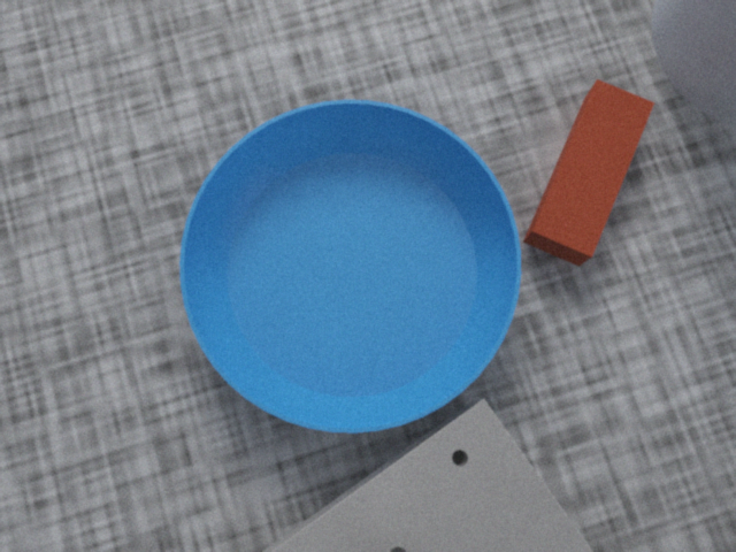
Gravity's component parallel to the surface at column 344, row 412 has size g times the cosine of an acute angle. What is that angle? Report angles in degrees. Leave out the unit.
33
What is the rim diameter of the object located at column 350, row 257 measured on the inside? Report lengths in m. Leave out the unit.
0.11
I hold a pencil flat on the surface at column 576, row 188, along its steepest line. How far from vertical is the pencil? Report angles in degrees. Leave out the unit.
90
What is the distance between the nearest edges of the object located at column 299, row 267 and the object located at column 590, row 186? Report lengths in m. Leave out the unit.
0.01
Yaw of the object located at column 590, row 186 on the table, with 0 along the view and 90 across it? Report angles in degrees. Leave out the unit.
25
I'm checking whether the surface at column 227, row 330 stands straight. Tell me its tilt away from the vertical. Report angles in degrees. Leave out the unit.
36
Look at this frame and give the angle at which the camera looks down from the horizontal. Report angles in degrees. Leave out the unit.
78
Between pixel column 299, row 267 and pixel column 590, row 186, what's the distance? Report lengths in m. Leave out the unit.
0.11
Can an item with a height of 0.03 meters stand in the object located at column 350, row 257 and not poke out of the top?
Nope
